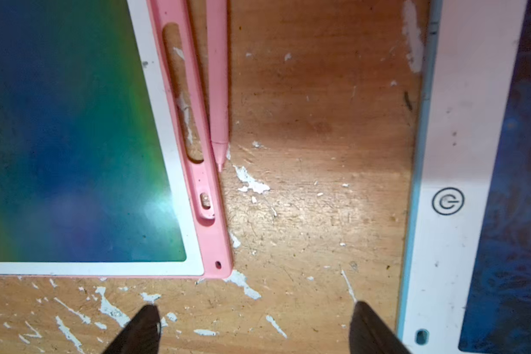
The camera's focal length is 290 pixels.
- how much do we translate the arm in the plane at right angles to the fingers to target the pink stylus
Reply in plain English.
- Just 2.0 cm to the left and 5.2 cm up.
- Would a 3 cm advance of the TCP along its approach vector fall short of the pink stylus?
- yes
